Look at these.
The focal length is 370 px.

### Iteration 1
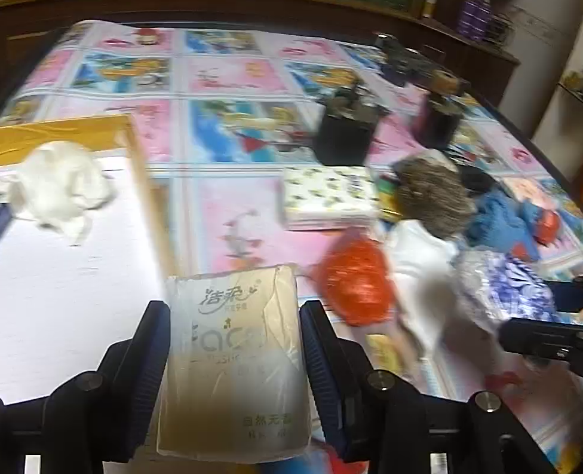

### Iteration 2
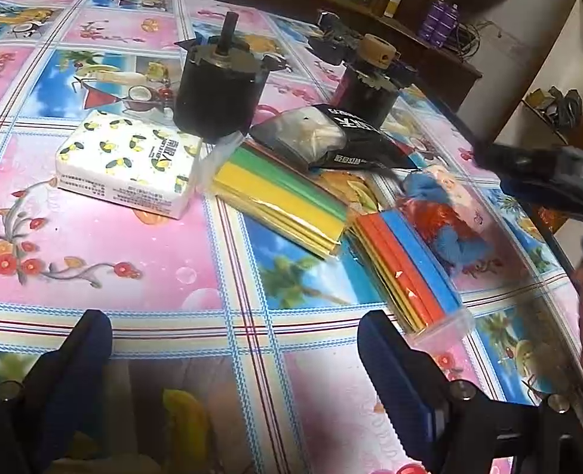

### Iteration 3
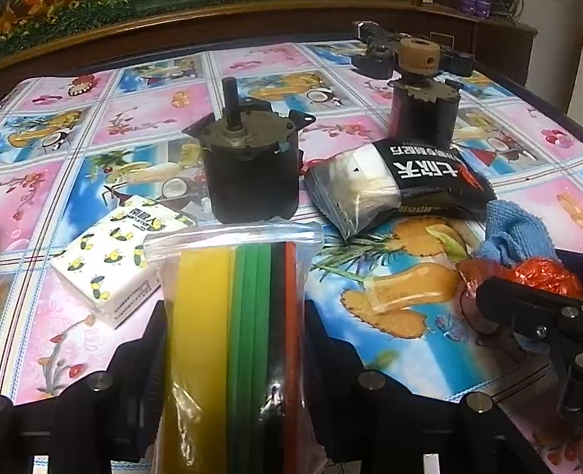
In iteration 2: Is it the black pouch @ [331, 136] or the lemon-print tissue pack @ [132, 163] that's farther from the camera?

The black pouch.

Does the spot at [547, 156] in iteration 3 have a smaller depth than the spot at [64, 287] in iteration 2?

No.

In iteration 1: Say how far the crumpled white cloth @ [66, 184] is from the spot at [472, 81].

About 1.774 m.

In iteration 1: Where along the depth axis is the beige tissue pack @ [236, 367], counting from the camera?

About 0.108 m.

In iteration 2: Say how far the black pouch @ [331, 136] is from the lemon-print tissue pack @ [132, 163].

About 0.138 m.

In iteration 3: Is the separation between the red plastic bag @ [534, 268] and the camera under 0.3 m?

Yes.

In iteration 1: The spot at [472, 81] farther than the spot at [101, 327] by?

About 1.297 m.

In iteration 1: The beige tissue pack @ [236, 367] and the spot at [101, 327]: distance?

About 0.124 m.

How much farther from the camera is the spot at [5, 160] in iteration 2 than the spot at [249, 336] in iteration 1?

0.053 m.

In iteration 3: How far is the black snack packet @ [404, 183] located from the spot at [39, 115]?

About 0.457 m.

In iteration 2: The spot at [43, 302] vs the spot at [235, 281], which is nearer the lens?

The spot at [43, 302].

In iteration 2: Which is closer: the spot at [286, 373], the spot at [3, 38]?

The spot at [286, 373].

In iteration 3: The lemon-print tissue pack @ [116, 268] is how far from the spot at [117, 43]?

About 1.168 m.

